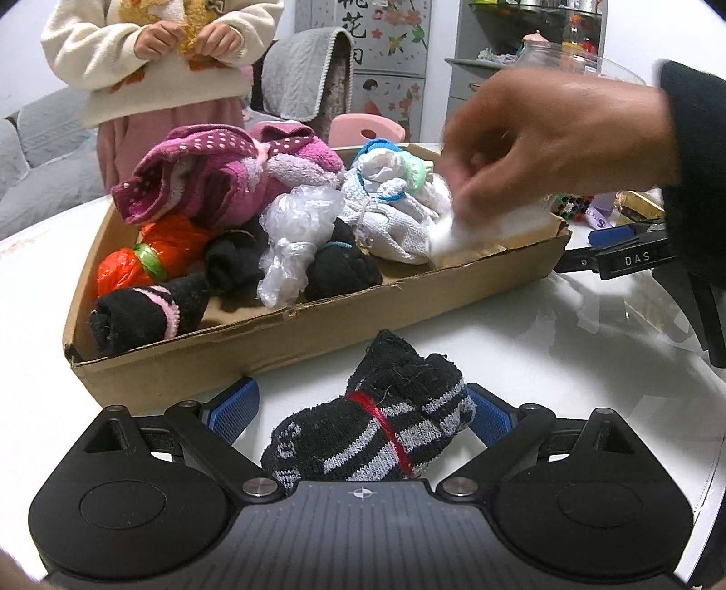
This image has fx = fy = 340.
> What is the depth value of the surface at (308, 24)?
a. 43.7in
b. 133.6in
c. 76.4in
a
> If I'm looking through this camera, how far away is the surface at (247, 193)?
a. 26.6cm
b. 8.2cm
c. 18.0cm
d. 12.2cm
c
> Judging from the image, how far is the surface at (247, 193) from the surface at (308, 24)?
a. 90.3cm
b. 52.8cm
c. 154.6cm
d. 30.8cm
c
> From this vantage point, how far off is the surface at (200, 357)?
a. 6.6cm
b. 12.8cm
b
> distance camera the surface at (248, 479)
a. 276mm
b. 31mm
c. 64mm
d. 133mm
c
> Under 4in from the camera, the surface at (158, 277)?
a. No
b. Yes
a
